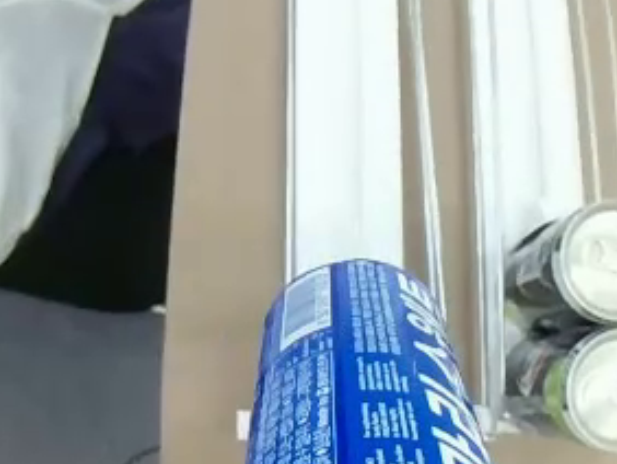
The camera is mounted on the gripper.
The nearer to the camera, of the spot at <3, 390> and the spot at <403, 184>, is the spot at <403, 184>.
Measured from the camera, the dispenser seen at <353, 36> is 0.503 m away.
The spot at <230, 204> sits 0.489 m from the camera.
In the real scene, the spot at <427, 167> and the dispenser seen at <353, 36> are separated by 0.099 m, point to point.
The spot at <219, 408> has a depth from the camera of 0.467 m.
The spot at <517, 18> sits 0.503 m from the camera.
